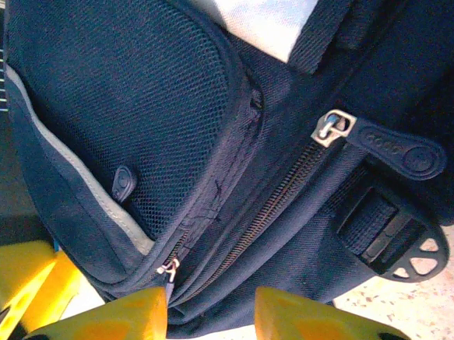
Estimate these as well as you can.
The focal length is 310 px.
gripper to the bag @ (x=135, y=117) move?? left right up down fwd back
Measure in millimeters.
32 mm left / 43 mm up / 61 mm forward.

